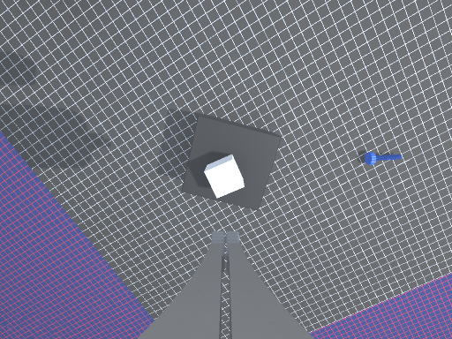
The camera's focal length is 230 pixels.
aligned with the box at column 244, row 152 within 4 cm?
yes
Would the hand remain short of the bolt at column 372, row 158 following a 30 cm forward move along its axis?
no
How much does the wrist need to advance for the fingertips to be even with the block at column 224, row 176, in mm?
97 mm
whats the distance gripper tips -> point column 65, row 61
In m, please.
0.272 m
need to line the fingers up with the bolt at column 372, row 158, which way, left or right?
right
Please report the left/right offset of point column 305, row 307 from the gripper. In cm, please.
11.2 cm to the right
